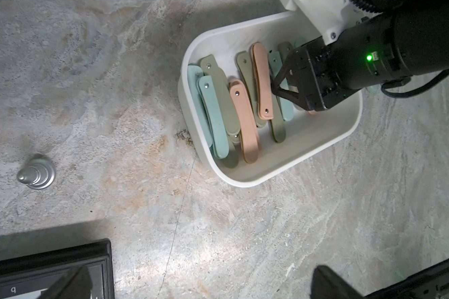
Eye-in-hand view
Operator: In this picture, how far from the camera is the white storage box seen at (315, 131), in metres? A rough figure will do.
Robot: 0.34 m
Operator: Check: the white storage box seen at (315, 131) lies to the left of the end effector? Return a boolean.
Robot: False
